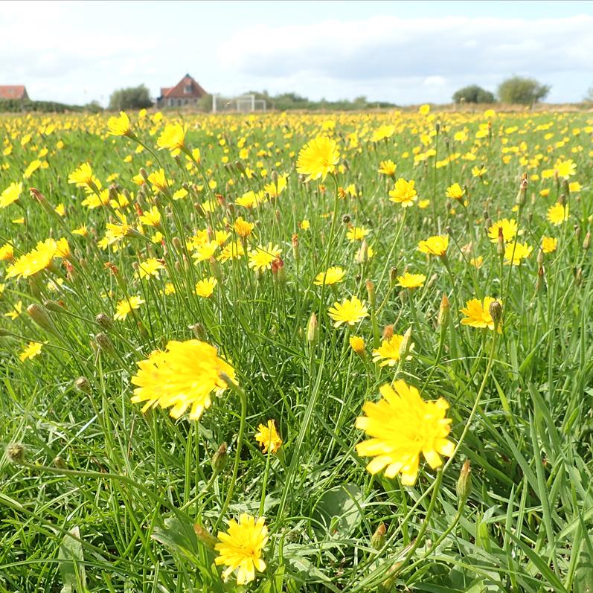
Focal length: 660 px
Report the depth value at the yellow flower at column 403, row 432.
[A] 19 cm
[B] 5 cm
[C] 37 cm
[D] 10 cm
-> A
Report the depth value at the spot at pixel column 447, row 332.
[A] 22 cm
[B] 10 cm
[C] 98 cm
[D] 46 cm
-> A
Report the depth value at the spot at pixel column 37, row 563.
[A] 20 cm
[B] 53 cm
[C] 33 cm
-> A
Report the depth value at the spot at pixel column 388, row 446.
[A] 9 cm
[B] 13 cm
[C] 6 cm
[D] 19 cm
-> D
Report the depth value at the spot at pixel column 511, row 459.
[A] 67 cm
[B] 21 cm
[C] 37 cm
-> B
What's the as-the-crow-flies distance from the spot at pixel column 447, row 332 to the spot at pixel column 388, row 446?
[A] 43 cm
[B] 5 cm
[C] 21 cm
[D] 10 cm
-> B
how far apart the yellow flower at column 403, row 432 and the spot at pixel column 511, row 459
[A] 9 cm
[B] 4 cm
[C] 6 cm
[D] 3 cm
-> B
